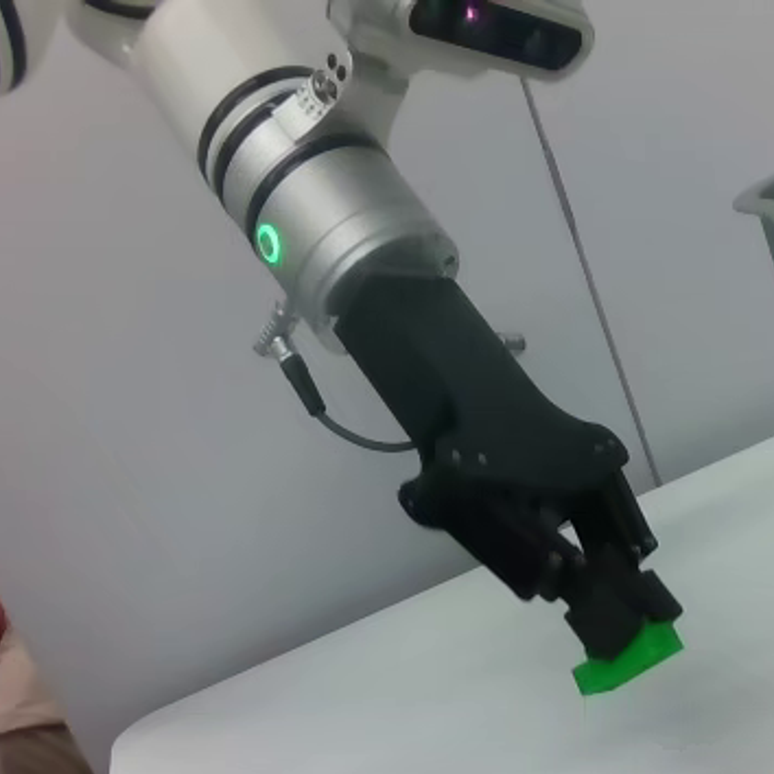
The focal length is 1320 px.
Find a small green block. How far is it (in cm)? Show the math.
Position in the image: (659, 643)
Opposite edges: (580, 687), (676, 631)
Size in the image = √((676 - 580)² + (687 - 631)²) = 111 px
True size ≈ 4.0 cm
Depth = focal length × true size / size in the image = 1320 × 4.0 / 111 = 47.6 cm
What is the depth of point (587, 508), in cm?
45.7
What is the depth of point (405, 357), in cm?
45.4
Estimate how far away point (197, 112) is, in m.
0.490
